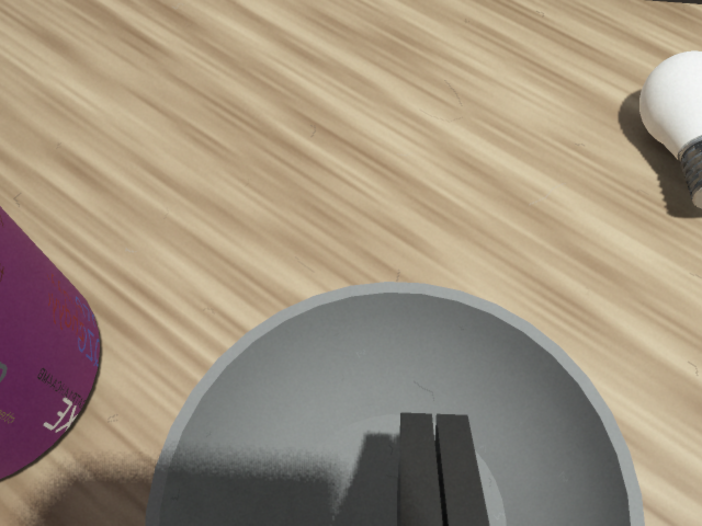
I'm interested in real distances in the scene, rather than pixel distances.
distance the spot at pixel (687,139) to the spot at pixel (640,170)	2.2 cm
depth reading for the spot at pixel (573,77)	24.7 cm
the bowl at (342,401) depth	18.9 cm
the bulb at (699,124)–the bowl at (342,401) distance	13.2 cm
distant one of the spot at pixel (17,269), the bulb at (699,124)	the bulb at (699,124)
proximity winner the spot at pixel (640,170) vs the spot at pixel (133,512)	the spot at pixel (133,512)
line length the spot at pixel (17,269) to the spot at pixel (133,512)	7.1 cm
